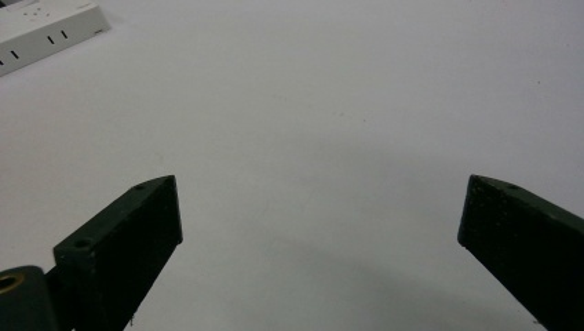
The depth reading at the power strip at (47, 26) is 269 millimetres.
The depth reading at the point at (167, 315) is 126 millimetres.
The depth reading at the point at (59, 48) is 283 millimetres.
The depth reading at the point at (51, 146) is 199 millimetres.
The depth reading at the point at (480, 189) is 82 millimetres.
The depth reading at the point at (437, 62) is 222 millimetres.
